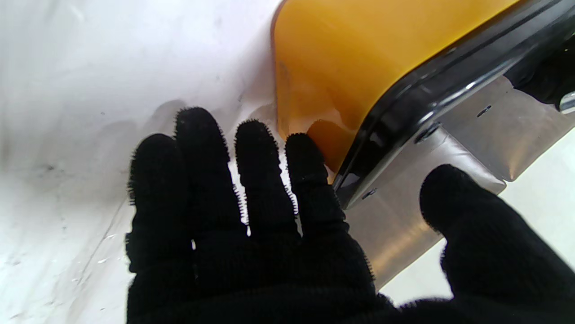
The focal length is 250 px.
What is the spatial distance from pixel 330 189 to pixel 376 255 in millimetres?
360

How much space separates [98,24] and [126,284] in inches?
9.29

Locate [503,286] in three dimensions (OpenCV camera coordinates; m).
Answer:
(0.058, 0.033, 0.064)

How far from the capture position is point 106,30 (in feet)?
0.245

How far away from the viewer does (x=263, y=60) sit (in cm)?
12.4

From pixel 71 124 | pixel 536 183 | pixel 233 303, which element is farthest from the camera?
pixel 536 183

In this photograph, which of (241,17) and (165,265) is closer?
(165,265)

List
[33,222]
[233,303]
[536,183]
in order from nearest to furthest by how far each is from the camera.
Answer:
1. [233,303]
2. [33,222]
3. [536,183]

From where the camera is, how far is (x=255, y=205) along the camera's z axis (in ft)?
0.311

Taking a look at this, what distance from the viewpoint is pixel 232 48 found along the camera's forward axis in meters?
0.108

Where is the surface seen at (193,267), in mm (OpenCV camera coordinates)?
(-30, 34, 80)

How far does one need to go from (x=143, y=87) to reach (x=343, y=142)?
0.083m

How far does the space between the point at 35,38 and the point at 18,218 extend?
8.4cm

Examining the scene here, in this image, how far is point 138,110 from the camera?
102 mm

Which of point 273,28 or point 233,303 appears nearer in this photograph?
point 233,303

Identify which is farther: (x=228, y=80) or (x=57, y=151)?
(x=228, y=80)

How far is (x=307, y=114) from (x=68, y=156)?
102 mm

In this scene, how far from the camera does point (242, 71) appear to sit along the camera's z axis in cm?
12.1

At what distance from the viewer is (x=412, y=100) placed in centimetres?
7.7

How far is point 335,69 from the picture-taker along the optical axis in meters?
0.093

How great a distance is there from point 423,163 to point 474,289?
0.445 metres

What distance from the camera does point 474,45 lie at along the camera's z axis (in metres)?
0.081

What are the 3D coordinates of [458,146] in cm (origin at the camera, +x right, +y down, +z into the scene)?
(33.0, -3.1, 46.7)
